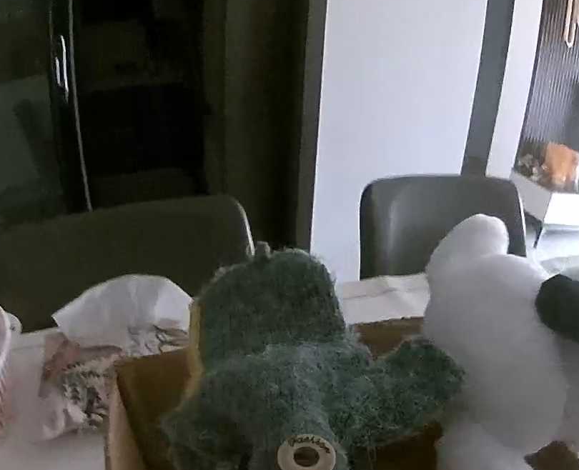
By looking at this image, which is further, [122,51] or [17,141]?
[122,51]

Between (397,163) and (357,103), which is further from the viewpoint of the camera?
(397,163)

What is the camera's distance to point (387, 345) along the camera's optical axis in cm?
26.9

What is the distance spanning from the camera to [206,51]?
1369mm

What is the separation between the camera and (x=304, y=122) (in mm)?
1331

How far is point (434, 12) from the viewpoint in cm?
127.9

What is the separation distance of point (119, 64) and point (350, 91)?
73.5 centimetres

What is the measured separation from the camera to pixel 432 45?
52.40 inches

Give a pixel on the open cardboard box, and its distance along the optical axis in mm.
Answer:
(138, 417), 240 mm

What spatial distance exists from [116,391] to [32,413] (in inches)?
9.07

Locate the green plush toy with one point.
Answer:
(288,381)

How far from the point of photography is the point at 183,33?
1.317 m

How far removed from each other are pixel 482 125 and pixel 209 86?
212.8 centimetres

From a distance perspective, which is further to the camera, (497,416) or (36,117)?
(36,117)

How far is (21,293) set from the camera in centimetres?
47.8

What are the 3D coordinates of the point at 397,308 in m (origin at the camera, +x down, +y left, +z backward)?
(0.092, -0.138, -0.543)

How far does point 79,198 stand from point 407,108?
110.1 centimetres

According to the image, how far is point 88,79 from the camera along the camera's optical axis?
1.253 metres

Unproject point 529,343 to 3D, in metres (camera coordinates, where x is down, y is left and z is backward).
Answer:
(0.032, -0.078, -0.125)
